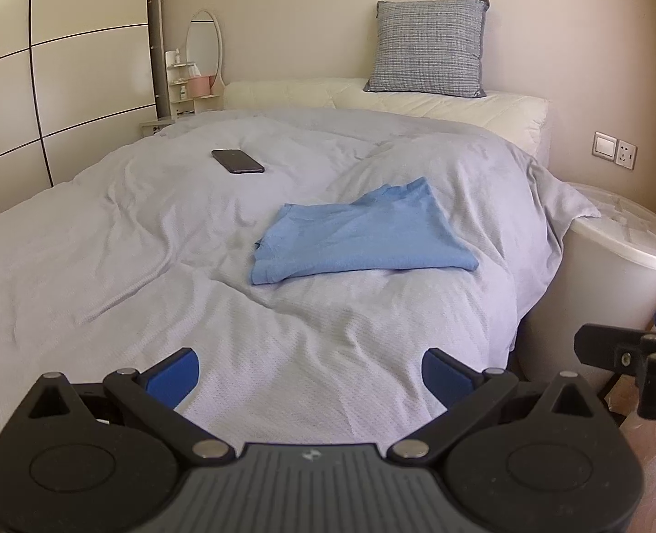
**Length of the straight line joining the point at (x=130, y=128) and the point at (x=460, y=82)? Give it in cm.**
183.0cm

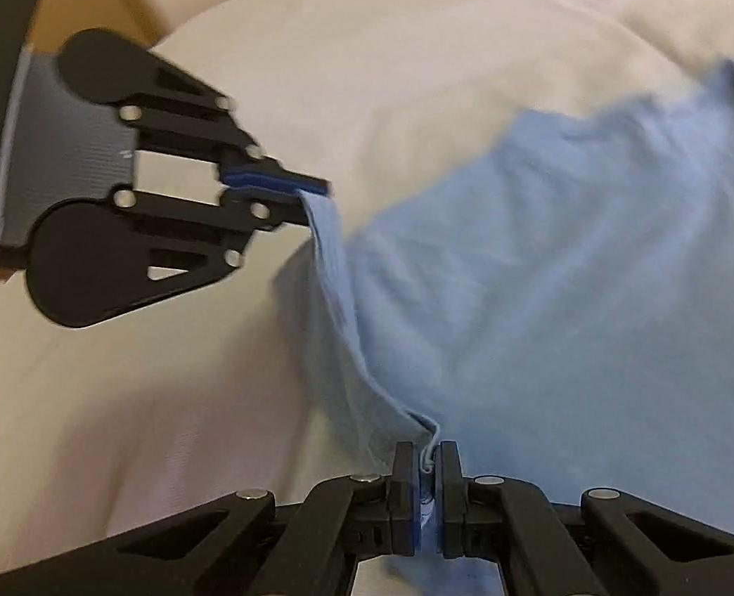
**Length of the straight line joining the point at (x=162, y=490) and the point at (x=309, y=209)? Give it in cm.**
16.6cm

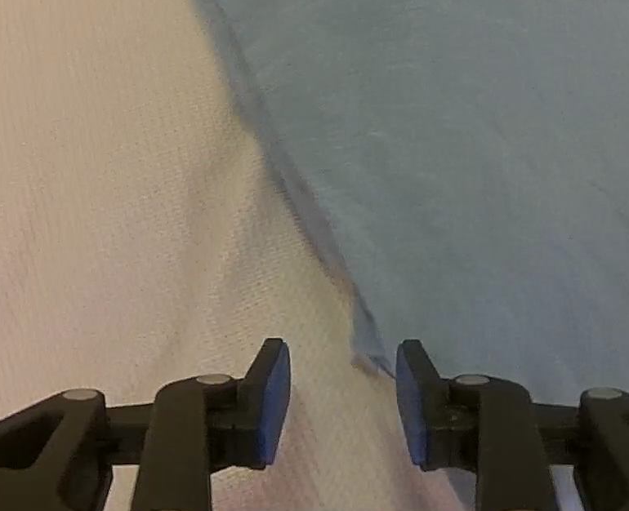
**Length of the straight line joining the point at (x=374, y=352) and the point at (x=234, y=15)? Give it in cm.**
12.7cm

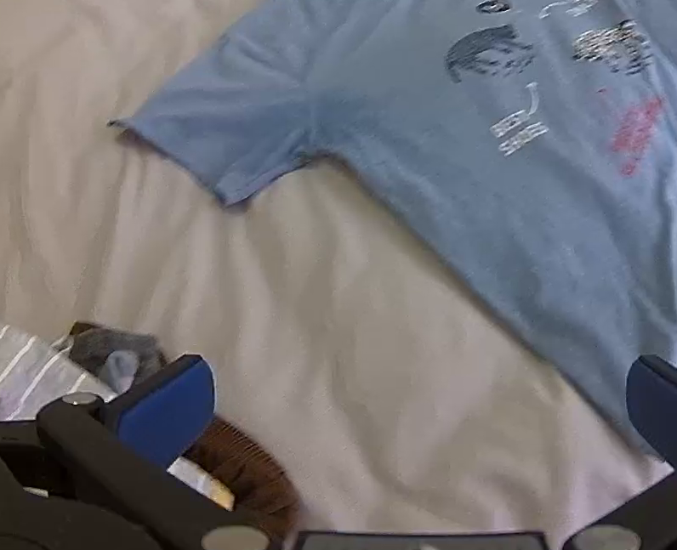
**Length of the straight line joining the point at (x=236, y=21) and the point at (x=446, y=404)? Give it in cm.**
43.4cm

